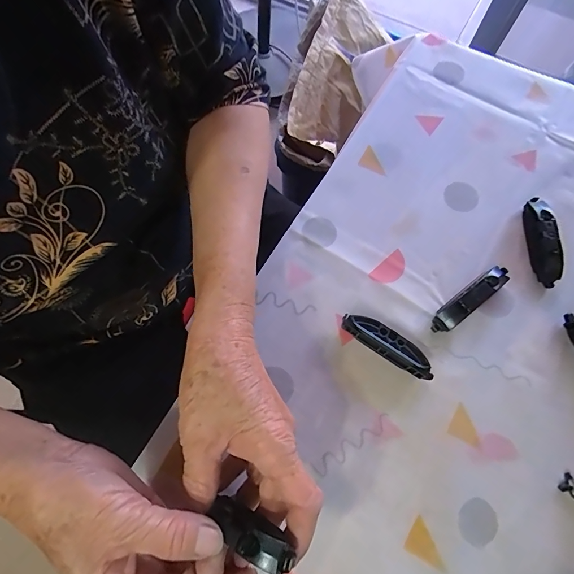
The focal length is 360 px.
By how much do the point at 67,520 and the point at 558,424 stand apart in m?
0.345

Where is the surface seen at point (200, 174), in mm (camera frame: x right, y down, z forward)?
(-69, -90, 292)

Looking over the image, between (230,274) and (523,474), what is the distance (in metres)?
0.269

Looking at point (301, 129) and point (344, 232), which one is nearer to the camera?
point (344, 232)

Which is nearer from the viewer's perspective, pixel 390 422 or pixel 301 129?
pixel 390 422

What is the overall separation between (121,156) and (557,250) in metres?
0.353

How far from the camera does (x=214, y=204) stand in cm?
27.5

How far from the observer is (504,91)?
0.372m

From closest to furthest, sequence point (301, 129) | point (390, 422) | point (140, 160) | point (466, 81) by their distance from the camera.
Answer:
1. point (140, 160)
2. point (390, 422)
3. point (466, 81)
4. point (301, 129)

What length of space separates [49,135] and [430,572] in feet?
1.257

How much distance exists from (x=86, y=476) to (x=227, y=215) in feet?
0.603

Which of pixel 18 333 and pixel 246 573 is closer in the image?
pixel 246 573

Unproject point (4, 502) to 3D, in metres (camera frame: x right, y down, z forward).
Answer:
(-0.155, 0.119, 0.200)

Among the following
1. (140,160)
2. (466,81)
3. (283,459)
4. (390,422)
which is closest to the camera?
(283,459)

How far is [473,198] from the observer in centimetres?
34.4

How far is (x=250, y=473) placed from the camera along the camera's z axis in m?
0.254

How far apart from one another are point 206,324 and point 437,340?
195mm

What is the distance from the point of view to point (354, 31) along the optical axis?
2.267 ft

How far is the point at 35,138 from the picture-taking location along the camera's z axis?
214 mm

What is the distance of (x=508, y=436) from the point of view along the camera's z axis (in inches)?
11.32

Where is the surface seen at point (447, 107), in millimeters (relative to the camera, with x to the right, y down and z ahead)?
(166, -185, 375)

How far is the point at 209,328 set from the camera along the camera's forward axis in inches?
9.05

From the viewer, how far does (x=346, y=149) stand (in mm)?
361
